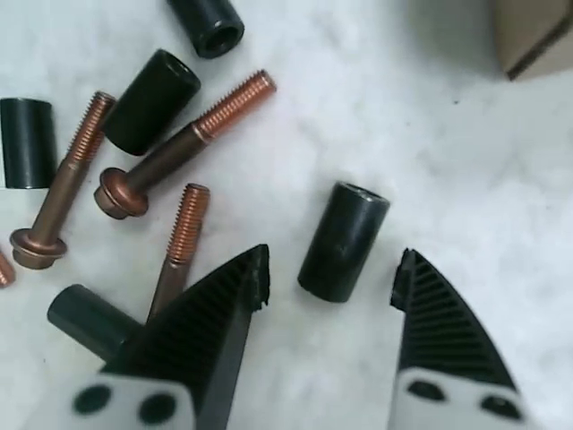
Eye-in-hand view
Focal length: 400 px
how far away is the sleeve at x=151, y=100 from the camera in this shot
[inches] Around 5 in.
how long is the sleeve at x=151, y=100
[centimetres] around 4 cm
